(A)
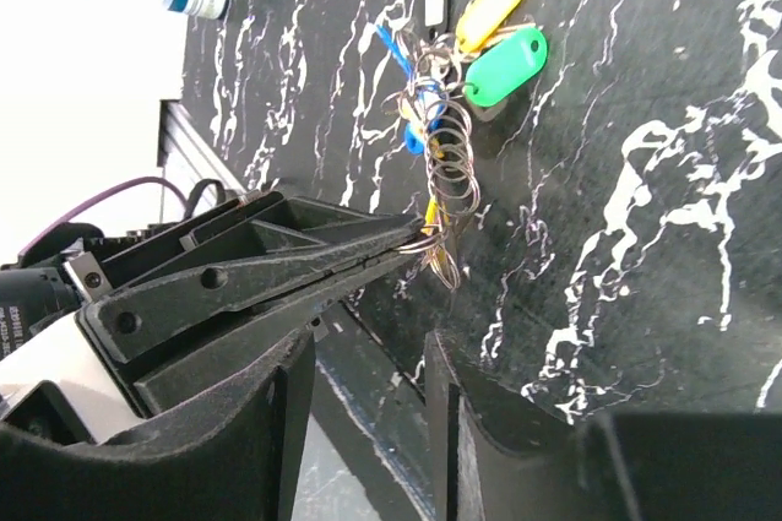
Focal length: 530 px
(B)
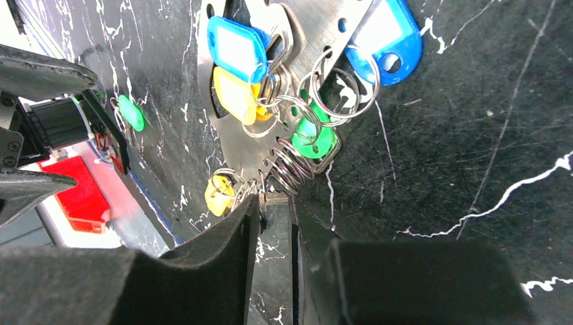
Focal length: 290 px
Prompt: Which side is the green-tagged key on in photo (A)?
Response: Right

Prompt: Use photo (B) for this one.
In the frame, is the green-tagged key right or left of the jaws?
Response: Left

